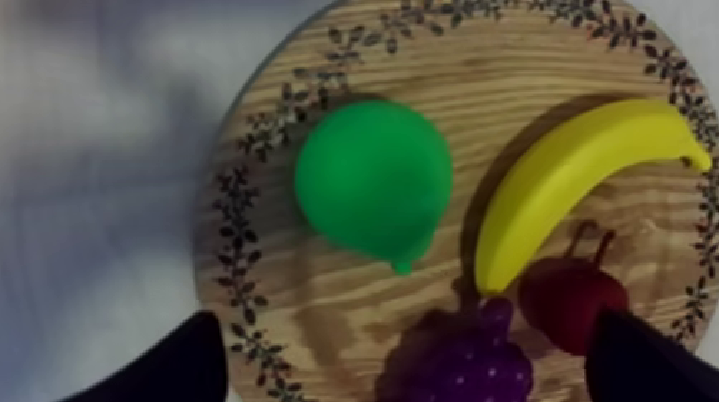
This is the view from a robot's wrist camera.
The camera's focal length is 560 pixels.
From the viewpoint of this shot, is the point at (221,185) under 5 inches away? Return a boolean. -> False
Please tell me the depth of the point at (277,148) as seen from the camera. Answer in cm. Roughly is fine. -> 28 centimetres
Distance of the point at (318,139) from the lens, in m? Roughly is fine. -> 0.24 metres
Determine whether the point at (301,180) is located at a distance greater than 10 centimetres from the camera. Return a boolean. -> True
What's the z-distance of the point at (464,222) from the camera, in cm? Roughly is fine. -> 31 centimetres
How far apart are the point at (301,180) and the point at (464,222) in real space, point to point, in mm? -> 104 millimetres
